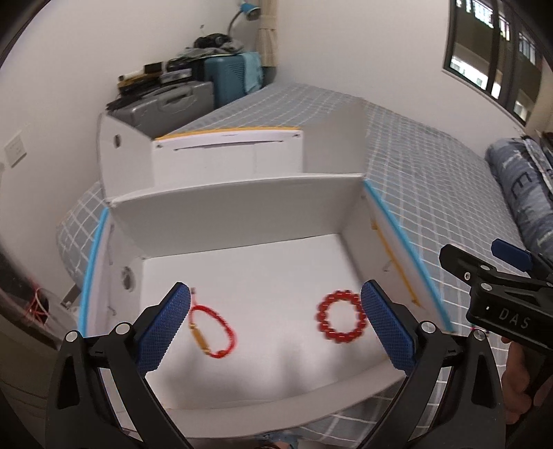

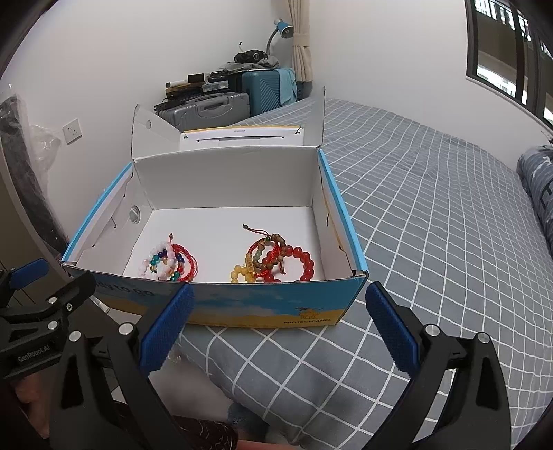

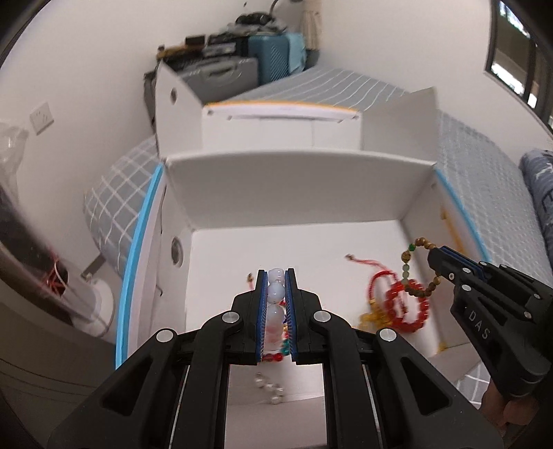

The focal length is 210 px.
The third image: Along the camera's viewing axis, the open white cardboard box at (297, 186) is 23.7 centimetres out.
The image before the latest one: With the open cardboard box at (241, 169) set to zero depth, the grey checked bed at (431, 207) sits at 9.2 centimetres.
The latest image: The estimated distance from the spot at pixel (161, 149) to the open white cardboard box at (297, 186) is 15.4 centimetres.
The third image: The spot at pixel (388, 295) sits 22.9 centimetres from the camera.
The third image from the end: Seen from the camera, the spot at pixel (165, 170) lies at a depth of 40.3 centimetres.
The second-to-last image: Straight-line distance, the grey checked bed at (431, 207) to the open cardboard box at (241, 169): 44.8 centimetres.
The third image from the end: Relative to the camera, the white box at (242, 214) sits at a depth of 26.8 centimetres.
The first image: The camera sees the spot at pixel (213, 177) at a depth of 43.3 centimetres.
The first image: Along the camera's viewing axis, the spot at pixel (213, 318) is 24.2 centimetres out.
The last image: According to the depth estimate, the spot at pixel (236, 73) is 67.7 centimetres from the camera.
